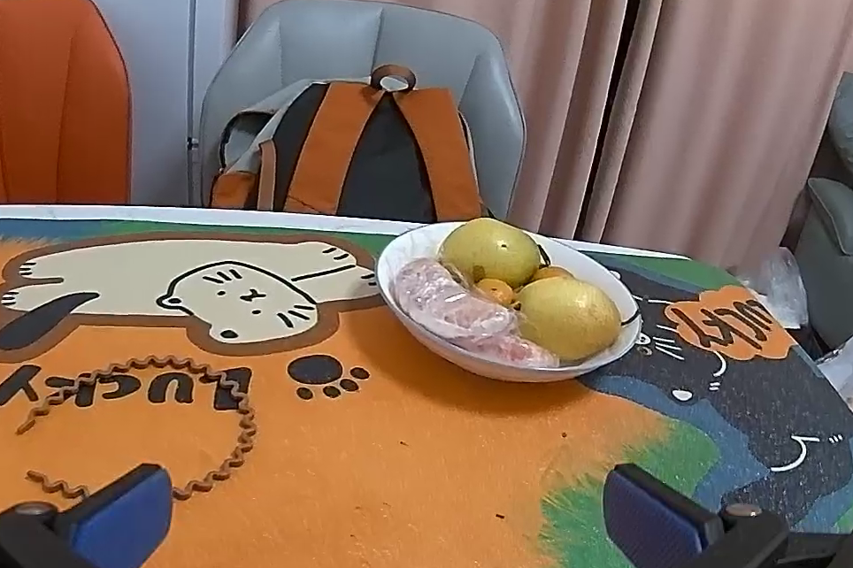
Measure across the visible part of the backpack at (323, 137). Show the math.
Actual size ≈ 34.6 cm
Opposite edges: (225, 130), (471, 148)
Size in the image = sqrt((471 - 225)^2 + (148 - 130)^2) = 247 px
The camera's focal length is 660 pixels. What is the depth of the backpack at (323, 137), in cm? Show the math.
Depth = focal length * actual size / size in the image = 660 * 34.6 / 247 = 92.5 cm
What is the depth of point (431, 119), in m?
0.882
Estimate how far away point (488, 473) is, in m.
0.386
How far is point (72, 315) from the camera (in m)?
0.457
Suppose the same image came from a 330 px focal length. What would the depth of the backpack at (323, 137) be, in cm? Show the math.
Depth = focal length * actual size / size in the image = 330 * 34.6 / 247 = 46.2 cm
